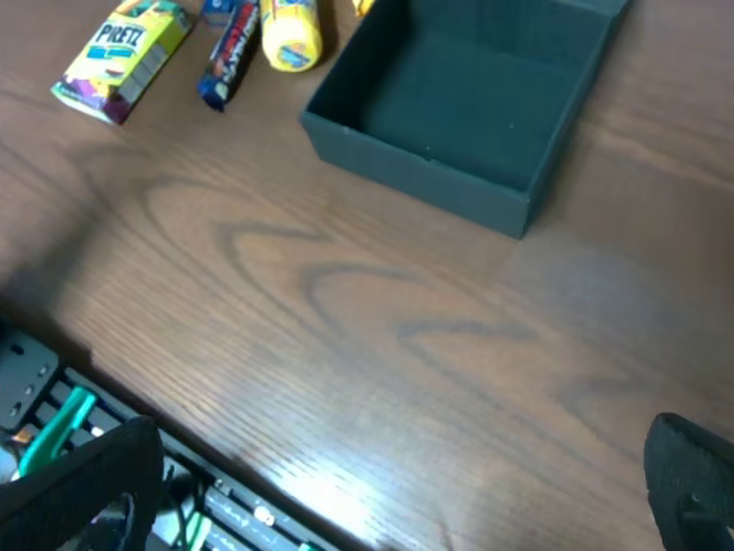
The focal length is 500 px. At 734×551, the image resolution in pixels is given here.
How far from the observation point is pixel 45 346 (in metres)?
0.48

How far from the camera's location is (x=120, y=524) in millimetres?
88

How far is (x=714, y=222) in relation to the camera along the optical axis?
0.39 m

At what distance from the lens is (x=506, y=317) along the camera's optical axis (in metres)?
0.40

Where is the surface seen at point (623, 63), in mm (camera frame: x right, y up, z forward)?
(243, 201, 453)

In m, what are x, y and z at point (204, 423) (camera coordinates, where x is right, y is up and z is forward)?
(-0.135, -0.123, 0.423)

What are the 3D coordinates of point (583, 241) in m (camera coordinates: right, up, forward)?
(0.182, 0.029, 0.407)

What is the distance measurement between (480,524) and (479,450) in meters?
0.05

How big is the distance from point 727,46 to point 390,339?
41.3 cm

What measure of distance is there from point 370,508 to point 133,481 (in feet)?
1.06

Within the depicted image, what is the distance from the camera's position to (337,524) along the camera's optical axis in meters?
0.38

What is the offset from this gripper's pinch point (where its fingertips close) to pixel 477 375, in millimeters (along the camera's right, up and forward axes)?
(83, -45, 295)

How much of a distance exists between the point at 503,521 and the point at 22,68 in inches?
27.65

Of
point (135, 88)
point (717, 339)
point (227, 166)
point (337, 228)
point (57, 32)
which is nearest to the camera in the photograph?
point (717, 339)

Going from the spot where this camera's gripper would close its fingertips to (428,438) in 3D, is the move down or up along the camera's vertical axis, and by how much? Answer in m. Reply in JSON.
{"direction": "down", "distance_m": 0.092}

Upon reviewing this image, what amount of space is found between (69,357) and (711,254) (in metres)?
0.56

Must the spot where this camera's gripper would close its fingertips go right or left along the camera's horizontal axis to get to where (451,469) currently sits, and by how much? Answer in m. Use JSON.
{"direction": "right", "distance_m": 0.059}

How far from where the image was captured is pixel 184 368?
442 mm

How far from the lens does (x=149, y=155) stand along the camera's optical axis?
0.52 metres

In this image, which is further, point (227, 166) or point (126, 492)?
point (227, 166)

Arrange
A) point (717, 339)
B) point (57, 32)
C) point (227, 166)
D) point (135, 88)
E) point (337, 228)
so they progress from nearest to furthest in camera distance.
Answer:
1. point (717, 339)
2. point (337, 228)
3. point (227, 166)
4. point (135, 88)
5. point (57, 32)

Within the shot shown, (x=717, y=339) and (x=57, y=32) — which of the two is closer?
(x=717, y=339)

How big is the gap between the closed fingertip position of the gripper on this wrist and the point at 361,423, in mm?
313

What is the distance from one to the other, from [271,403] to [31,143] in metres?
0.41

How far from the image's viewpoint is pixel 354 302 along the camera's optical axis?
43.0 centimetres

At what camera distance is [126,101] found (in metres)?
0.54
